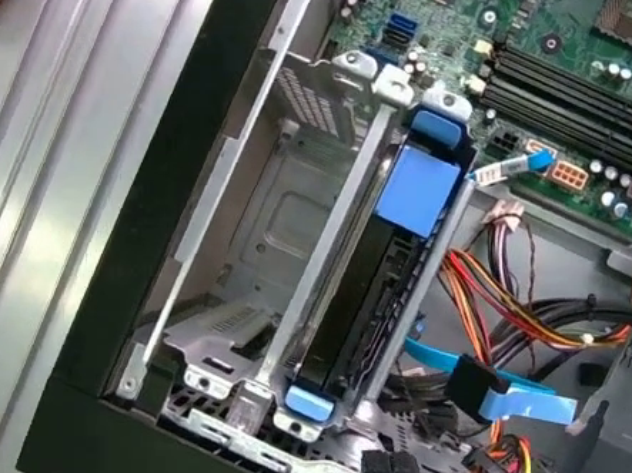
Question: Could you estimate how far the point at (607,136) is from the camera? Answer in cm.
Answer: 31.5 cm

Question: What is the direct line distance between the point at (628,94) and the point at (327,73)? Answer in cm.
Answer: 21.0 cm

Question: How far from the point at (607,136) is the point at (209,27)? Answer in cm.
Answer: 24.0 cm

Question: Depth-wise, the point at (628,94) or the point at (327,73): which comes first?
Answer: The point at (327,73)

Question: What's the 3D distance the point at (551,64) to the point at (100,388)? Answer in cm.
Answer: 28.4 cm

Question: Tell me if the point at (13,188) is farther away than the point at (100,388).
Answer: Yes

Question: Range to the point at (209,27)? Answer in cm.
Answer: 18.1 cm

